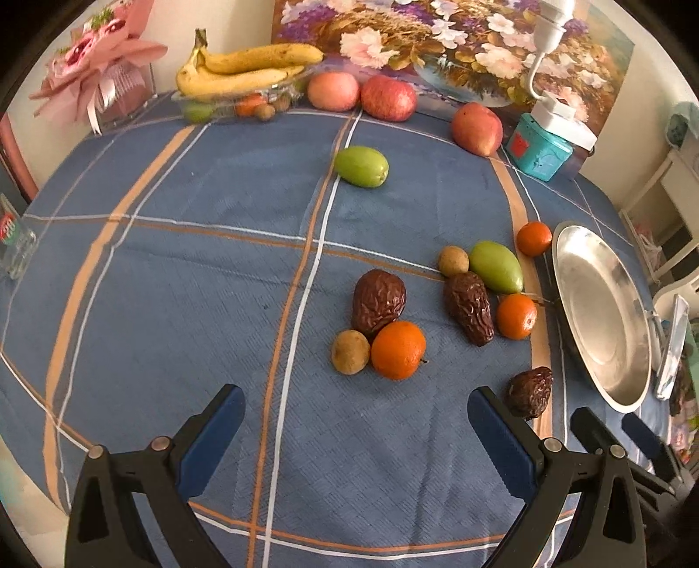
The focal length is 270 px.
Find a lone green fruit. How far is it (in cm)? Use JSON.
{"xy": [361, 166], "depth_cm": 21.1}
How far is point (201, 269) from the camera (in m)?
0.177
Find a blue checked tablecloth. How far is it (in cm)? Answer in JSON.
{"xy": [175, 271], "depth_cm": 17.3}
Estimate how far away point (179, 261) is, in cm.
17.7
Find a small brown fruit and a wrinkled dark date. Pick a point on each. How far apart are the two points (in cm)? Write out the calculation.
Small brown fruit: at (351, 352), depth ~ 15.2 cm
Wrinkled dark date: at (378, 300), depth ~ 16.1 cm
Difference across the image ~ 3.4 cm
Depth difference = 16.1 - 15.2 = 0.9 cm
Total distance = sqrt(difference across the image**2 + depth difference**2) = sqrt(3.4**2 + 0.9**2) = 3.5 cm
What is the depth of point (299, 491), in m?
0.128
